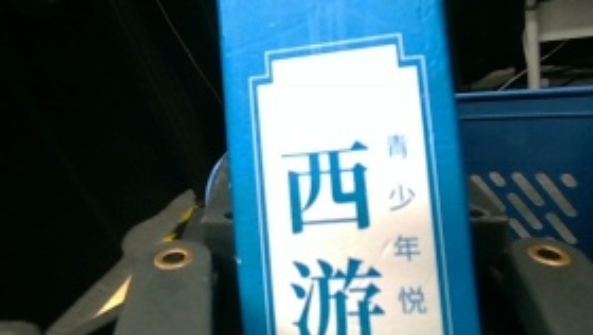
viewer distance to the spot at pixel [348, 219] ... 7 centimeters
the spot at pixel [115, 240] vs the spot at pixel [284, 285] nearer ... the spot at pixel [284, 285]
deeper object, the spot at pixel [479, 117] vs the spot at pixel [126, 247] ... the spot at pixel [126, 247]
depth at the spot at pixel [66, 283] ... 138 centimeters
distance from camera to the spot at pixel [11, 104] ... 121 centimeters
